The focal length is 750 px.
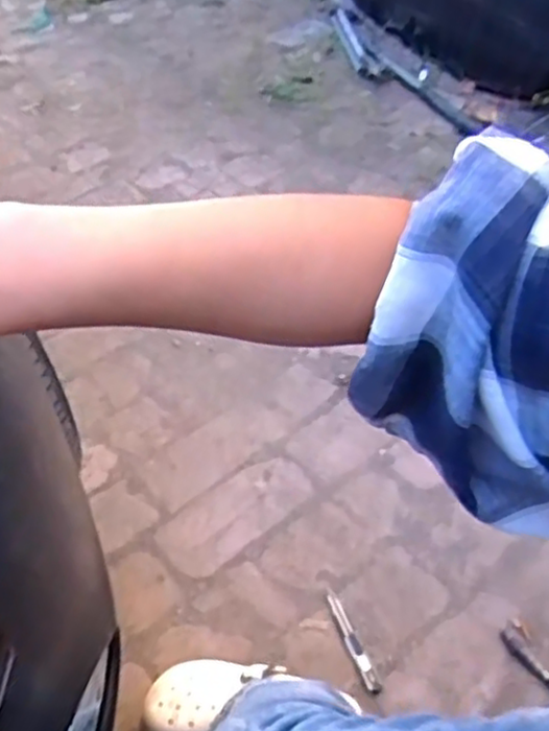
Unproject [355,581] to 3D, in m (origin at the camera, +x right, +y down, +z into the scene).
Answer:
(0.110, 0.291, 0.990)

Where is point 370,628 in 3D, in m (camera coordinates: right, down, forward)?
(0.124, 0.340, 0.946)

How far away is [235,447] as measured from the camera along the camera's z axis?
117.0 cm

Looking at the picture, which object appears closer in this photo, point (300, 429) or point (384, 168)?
point (300, 429)

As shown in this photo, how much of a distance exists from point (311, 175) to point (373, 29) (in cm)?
59.6

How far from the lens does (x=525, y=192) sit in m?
0.321

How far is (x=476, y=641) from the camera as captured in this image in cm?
92.7

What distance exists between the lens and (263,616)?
970mm

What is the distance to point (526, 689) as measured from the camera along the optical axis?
890mm

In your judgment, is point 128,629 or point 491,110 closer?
point 128,629

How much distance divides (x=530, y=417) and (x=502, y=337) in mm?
45

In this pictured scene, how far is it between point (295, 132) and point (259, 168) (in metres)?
0.136

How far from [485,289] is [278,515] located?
0.802 m

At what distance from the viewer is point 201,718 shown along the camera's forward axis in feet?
2.723

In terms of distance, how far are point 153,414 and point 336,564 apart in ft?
1.311

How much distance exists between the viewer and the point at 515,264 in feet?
1.022

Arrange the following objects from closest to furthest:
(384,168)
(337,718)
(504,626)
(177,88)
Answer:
(337,718) < (504,626) < (384,168) < (177,88)

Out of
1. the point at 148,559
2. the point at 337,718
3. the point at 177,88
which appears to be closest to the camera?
the point at 337,718

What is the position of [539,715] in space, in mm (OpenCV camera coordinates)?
(183, 243, 494)

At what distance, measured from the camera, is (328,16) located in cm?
207.6

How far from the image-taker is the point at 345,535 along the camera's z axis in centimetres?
104.4

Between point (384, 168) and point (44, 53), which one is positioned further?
point (44, 53)

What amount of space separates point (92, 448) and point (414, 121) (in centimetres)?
108.9
